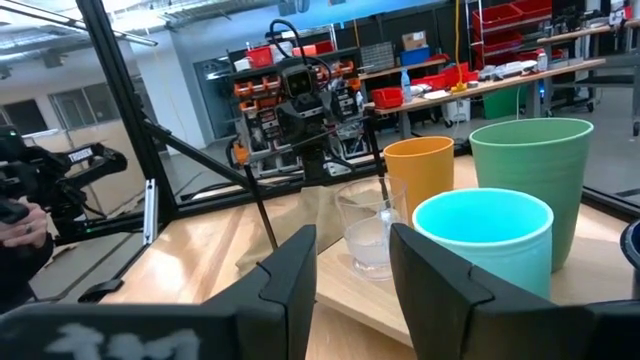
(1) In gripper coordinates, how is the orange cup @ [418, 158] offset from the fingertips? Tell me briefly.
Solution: Go 86 millimetres right, 36 millimetres down and 216 millimetres forward.
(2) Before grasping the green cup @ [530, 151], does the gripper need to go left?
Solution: No
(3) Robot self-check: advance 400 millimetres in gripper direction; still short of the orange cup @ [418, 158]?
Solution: No
